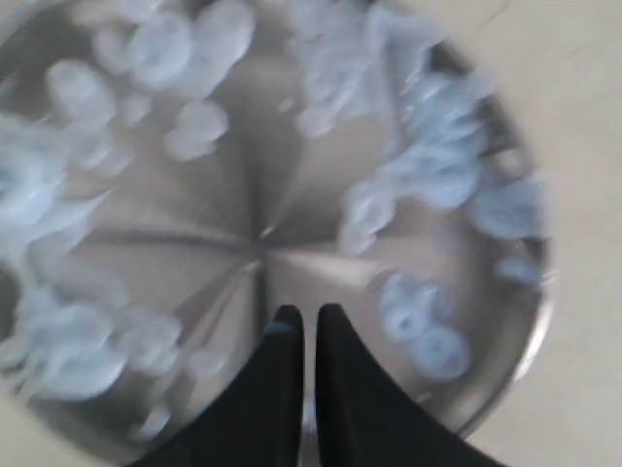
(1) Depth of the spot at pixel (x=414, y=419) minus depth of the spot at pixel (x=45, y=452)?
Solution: -11.2 cm
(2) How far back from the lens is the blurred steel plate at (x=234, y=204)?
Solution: 16.8 cm
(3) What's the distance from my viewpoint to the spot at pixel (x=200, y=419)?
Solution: 7.0 cm
